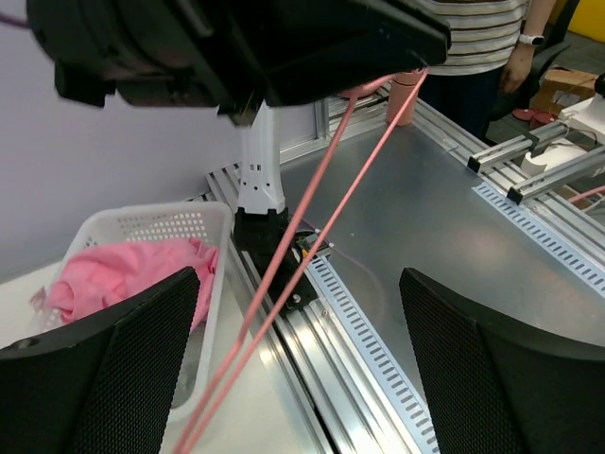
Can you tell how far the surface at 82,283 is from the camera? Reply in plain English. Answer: Its depth is about 19.0 in.
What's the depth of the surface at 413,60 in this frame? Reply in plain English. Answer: It's 6.2 in away.
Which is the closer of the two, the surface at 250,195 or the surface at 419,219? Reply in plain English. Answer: The nearer one is the surface at 250,195.
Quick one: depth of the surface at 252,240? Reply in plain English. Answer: Roughly 21.3 in from the viewpoint.
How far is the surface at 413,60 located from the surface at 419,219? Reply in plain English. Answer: Roughly 22.5 in in a straight line.
